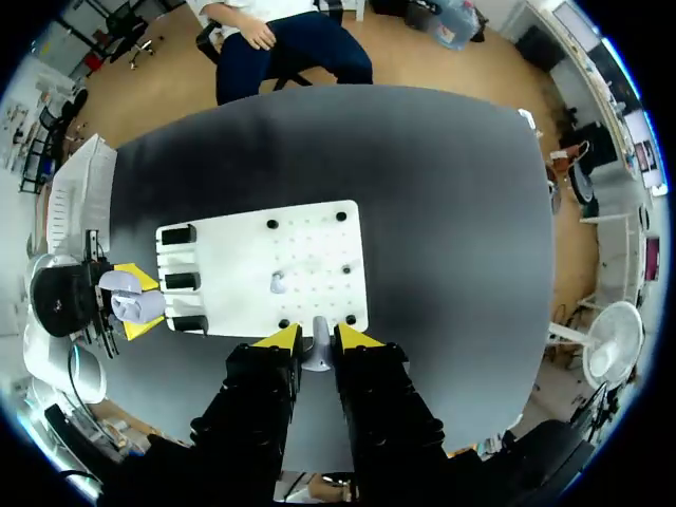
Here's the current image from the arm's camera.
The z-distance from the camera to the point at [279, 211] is 0.26 metres.
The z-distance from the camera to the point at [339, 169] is 0.26 metres.
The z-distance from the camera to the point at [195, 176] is 0.28 metres.
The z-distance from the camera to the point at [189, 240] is 0.24 metres.
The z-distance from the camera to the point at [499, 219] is 0.25 metres.
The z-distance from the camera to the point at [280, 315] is 0.26 metres.
